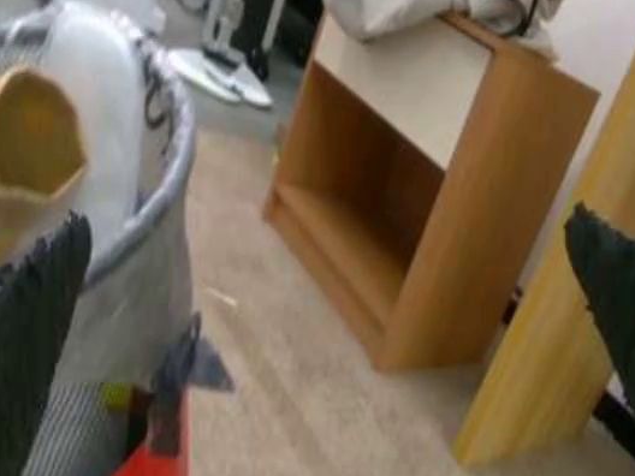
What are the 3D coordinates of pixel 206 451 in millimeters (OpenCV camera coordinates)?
(-137, 196, 708)

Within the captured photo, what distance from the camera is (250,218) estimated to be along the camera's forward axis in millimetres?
1232

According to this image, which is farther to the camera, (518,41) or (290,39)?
(290,39)

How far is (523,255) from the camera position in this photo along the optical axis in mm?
1139

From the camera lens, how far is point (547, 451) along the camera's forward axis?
1.055m

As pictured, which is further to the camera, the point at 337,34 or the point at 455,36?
the point at 337,34

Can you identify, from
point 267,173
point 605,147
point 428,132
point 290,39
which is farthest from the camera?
point 290,39

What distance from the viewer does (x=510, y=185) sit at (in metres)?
1.014

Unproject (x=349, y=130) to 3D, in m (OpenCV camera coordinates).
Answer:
(0.067, -0.176, 1.286)

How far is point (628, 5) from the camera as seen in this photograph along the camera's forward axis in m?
1.241

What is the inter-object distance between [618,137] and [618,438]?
1.999 feet

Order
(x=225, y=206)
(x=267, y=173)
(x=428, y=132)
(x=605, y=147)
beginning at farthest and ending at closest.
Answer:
(x=267, y=173) > (x=225, y=206) > (x=428, y=132) > (x=605, y=147)

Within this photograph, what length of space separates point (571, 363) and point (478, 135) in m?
0.333

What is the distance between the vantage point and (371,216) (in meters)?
1.320

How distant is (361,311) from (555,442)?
0.403 m

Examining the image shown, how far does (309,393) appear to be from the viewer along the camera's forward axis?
880 millimetres

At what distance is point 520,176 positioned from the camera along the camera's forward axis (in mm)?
1015

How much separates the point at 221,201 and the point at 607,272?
1.151 meters

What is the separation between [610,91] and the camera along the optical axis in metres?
1.251

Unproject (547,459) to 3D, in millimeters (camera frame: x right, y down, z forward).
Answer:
(397, 289, 1036)

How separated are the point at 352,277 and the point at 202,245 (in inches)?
10.89

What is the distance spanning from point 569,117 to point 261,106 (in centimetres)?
101.7

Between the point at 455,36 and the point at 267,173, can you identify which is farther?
the point at 267,173
